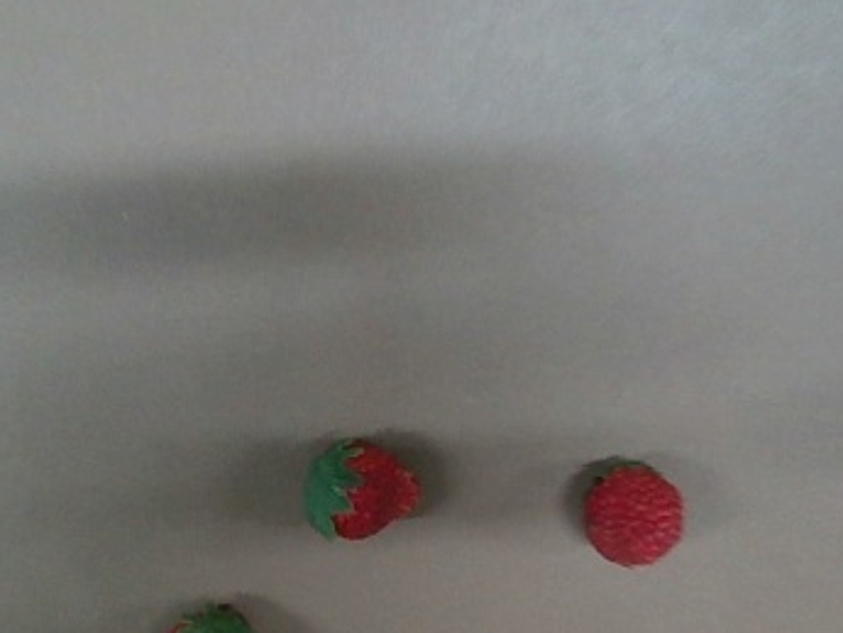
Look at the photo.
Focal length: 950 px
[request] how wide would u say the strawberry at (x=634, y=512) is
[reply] 1.2 inches
